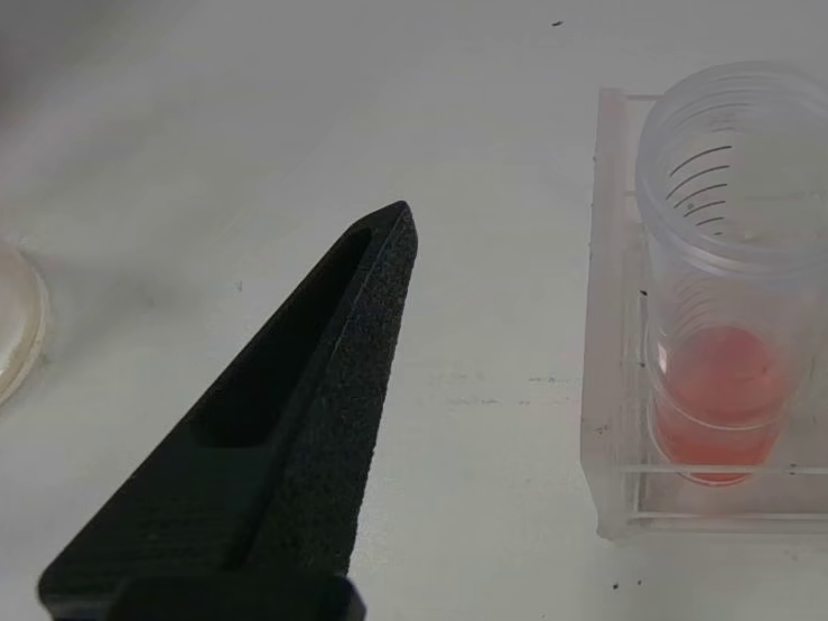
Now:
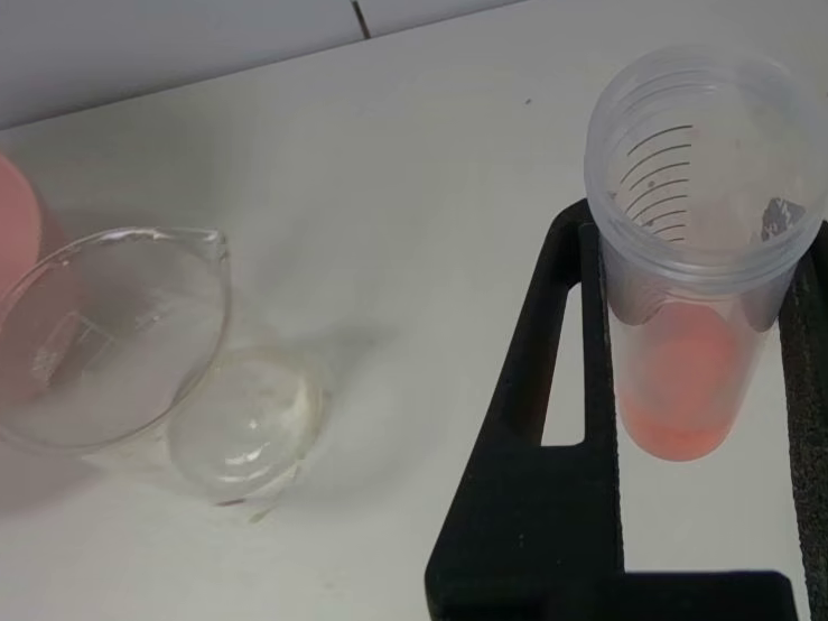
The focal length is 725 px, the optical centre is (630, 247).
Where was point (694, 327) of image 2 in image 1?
moved
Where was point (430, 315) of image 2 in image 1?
[250, 290]
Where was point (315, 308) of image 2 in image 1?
[110, 225]
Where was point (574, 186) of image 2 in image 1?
[559, 163]
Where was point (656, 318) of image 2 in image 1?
moved
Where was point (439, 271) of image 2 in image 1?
[299, 228]
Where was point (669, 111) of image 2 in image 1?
moved
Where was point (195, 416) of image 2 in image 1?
out of view
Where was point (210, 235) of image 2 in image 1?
[46, 83]
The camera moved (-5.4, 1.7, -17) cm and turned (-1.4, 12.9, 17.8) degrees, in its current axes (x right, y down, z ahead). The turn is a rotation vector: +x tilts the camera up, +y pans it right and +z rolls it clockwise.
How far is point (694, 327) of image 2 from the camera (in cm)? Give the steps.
In image 1: it moved, so can't triangulate
Depth by eye: about 11.0 cm
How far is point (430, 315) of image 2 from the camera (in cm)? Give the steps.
In image 1: (250, 290)
Lens distortion: small
With the camera's turn undone = (250, 290) rotated by (1.4, -12.9, -17.8) degrees = (50, 438)
Parallax in x = 50 - 430 = -380 px
Pixels from centre = 50 - 630 = -580 px
Depth = (focal length * move right - pixels from centre * move ahead) / parallax = (725 * (-5.4) - (-580) * (-17)) / (-380) = (-3915 - 9860) / (-380) = -13775 / (-380) = 36.2 cm
